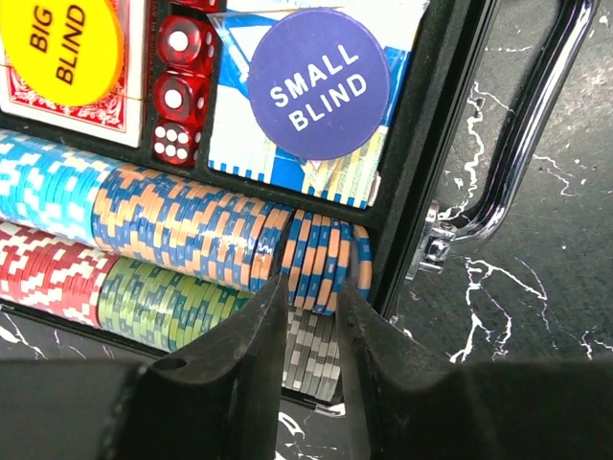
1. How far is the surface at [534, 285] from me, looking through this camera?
18.5 cm.
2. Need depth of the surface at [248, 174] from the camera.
16.3 cm.
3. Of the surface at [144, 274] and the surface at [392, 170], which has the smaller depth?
The surface at [392, 170].
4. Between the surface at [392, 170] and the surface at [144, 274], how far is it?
11.6 cm.
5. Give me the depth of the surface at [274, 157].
15.8 cm.
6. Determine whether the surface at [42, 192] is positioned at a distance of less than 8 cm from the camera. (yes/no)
No.
